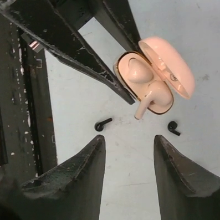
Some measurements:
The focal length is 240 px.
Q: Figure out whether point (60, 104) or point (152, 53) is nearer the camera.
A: Point (152, 53).
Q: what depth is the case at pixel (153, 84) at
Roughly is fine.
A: Approximately 166 millimeters.
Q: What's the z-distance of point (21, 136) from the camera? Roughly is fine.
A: Approximately 381 millimeters.
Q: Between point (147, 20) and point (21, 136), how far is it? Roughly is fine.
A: Approximately 272 millimeters.
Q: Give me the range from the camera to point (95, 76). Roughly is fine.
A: Approximately 178 millimeters.
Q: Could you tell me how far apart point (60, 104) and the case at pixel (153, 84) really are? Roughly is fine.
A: Approximately 244 millimeters.
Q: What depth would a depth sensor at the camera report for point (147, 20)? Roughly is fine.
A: Approximately 388 millimeters.
